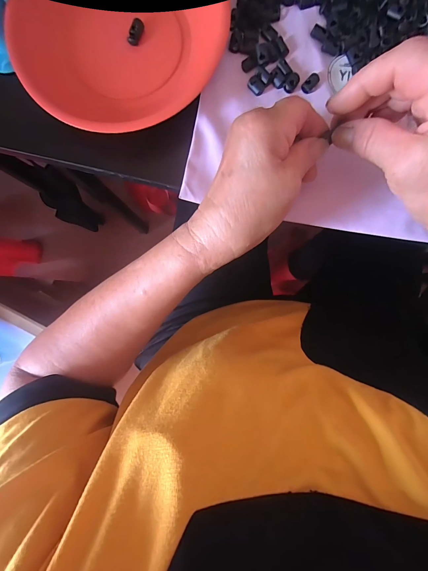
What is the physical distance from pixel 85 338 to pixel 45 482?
10.1 cm

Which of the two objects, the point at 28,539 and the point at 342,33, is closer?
the point at 28,539

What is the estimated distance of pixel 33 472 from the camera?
0.155 m

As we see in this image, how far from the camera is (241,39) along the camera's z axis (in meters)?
0.247

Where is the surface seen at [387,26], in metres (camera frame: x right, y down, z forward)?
(0.158, -0.235, 0.242)

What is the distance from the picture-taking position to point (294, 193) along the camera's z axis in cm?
17.7

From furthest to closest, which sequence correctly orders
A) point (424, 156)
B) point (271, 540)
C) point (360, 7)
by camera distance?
point (360, 7), point (424, 156), point (271, 540)

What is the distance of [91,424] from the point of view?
19.8 centimetres

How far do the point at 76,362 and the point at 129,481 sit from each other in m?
0.122

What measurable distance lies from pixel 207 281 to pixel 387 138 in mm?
259

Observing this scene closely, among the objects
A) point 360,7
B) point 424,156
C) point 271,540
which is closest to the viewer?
point 271,540

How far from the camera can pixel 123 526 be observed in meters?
0.126

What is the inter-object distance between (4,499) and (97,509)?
0.181 feet

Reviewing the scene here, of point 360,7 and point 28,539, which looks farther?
point 360,7

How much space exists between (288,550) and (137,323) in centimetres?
16.7

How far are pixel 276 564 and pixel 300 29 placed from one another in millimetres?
386

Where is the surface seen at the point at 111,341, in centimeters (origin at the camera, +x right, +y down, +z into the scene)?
(-8.8, 4.8, 22.9)

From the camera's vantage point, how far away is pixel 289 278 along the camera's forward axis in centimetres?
83.6

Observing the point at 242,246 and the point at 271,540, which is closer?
the point at 271,540

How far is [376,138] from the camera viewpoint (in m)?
0.171

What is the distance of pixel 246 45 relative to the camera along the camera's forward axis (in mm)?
247

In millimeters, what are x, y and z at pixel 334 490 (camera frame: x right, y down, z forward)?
(65, 111, 144)

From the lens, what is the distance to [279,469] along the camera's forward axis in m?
0.145
